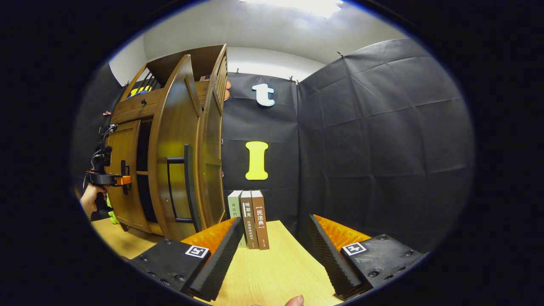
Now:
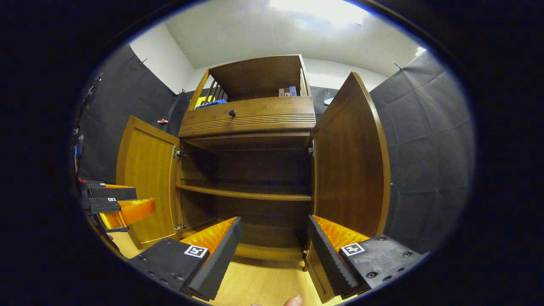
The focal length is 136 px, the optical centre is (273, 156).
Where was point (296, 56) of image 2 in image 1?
[221, 45]
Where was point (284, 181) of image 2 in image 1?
hidden
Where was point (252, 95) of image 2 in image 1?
hidden
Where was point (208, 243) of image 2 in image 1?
on the gripper
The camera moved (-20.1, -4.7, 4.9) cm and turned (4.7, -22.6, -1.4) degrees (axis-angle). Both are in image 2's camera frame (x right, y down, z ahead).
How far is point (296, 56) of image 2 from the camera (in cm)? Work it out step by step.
In image 1: (221, 45)
Lens distortion: too large to triangulate
Estimated depth: about 57.6 cm
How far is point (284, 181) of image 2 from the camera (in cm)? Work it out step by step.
In image 1: hidden, so can't triangulate
Estimated depth: about 68.7 cm
